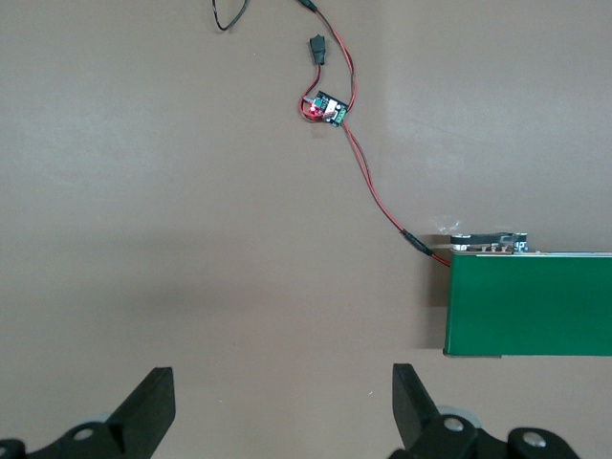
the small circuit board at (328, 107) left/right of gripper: Right
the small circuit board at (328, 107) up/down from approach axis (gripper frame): Up 0.21 m
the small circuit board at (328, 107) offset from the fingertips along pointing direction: 0.39 m
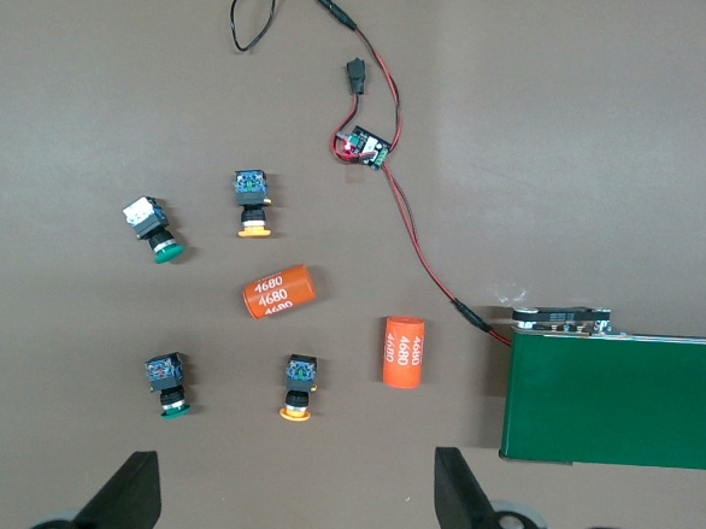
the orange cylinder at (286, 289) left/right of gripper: Left
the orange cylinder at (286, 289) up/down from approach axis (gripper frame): Up 0.02 m
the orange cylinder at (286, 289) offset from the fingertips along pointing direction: 0.39 m
